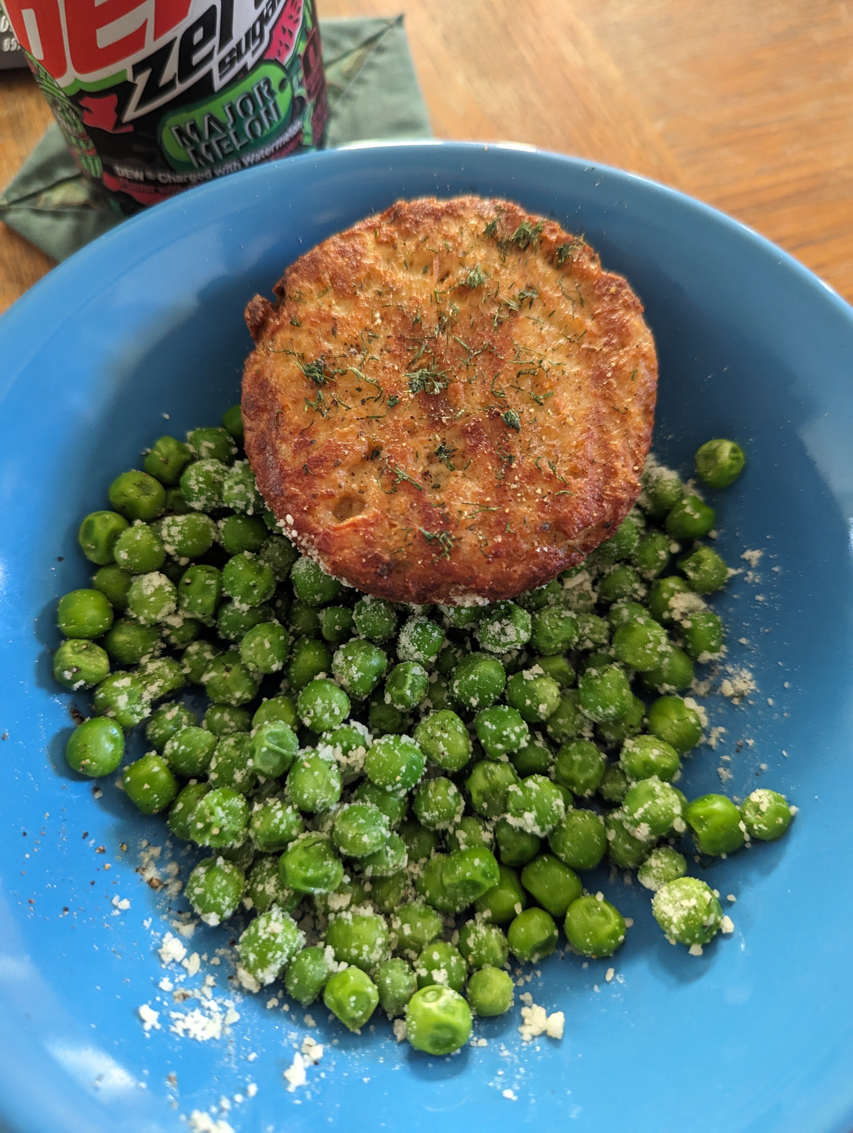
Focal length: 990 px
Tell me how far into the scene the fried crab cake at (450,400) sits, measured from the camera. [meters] About 0.16 m.
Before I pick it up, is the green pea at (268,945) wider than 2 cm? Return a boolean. false
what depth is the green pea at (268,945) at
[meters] 0.15 m from the camera.
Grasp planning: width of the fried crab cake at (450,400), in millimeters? I'd say 69 mm.
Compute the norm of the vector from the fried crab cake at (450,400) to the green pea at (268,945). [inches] Roughly 3 in in a straight line.
